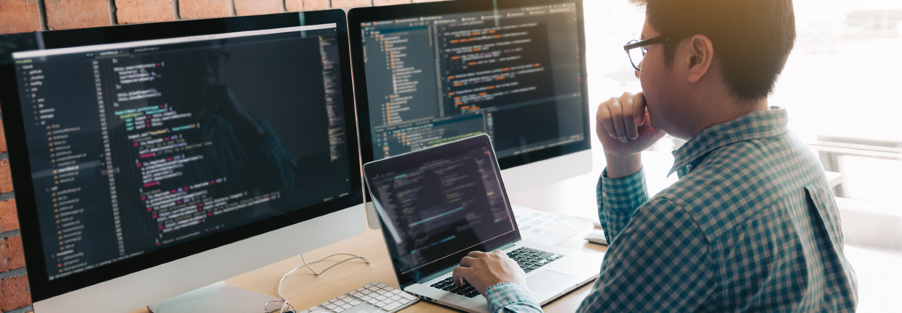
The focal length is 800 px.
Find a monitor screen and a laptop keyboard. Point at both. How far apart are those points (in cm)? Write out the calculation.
Monitor screen: pixel (179, 139), depth ≈ 124.4 cm
Laptop keyboard: pixel (517, 255), depth ≈ 150.9 cm
Difference in the image plane ≈ 58.5 cm
Depth difference = 150.9 − 124.4 = 26.5 cm
Total distance = √(difference in the image plane² + depth difference²) = √(58.5² + 26.5²) = 64.2 cm
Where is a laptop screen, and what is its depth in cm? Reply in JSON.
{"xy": [440, 202], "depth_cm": 147.1}
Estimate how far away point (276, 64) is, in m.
1.34
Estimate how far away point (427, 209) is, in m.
1.45
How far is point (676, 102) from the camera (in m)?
1.19
